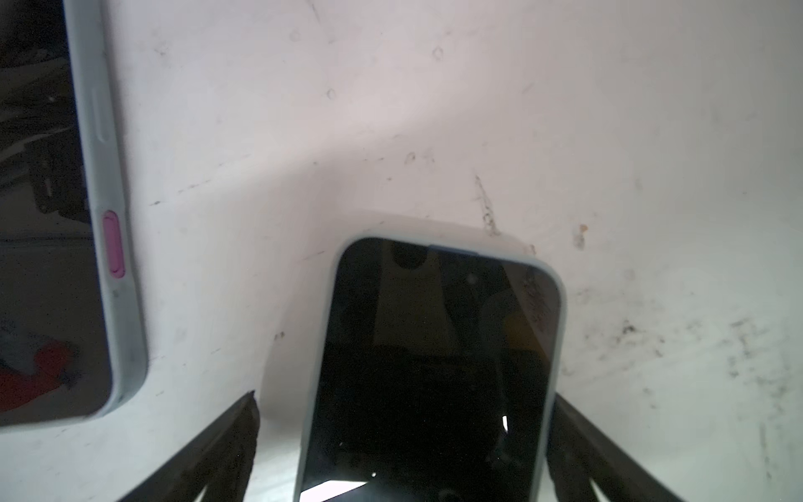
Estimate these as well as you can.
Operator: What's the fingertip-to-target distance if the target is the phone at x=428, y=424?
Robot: 0.4 in
